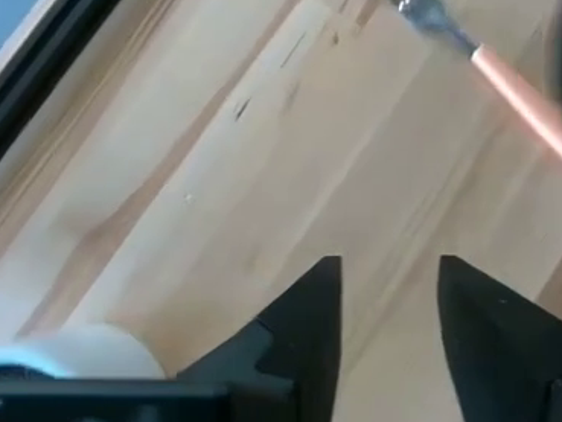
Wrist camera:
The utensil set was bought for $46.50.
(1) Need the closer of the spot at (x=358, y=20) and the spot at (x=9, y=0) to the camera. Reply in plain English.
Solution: The spot at (x=358, y=20), by the look of it.
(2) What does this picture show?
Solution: It shows a wooden surface seen from above, with dark gripper jaws at the bottom, a metal utensil with an orange-pink handle at the top right, and a rounded white object at the lower left.
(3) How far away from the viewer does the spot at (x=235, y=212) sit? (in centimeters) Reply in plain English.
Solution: It's about 30.7 cm away.
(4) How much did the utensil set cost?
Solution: It cost $46.50.
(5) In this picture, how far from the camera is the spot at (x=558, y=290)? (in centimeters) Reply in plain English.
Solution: Roughly 27.3 cm from the viewpoint.
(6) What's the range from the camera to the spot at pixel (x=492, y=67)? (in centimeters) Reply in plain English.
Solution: Its depth is about 28.9 cm.
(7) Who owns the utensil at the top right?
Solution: Can't tell from the photo.
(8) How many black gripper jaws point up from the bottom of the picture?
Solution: There are two black gripper jaws.
